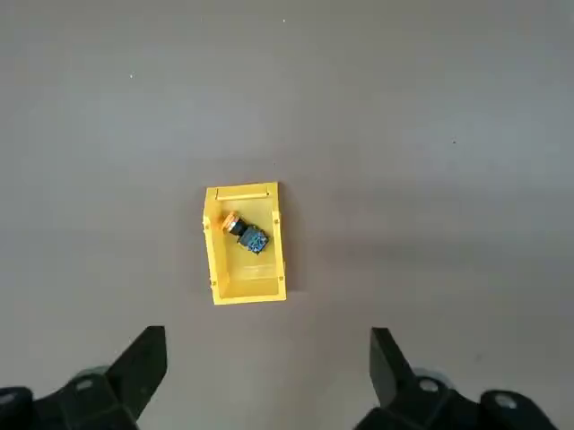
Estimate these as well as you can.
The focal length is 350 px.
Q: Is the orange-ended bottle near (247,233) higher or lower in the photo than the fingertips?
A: higher
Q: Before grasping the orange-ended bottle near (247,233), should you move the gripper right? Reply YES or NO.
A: NO
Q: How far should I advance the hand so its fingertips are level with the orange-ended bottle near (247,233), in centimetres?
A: 41.7cm
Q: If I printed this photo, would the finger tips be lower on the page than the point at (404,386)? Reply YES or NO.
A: NO
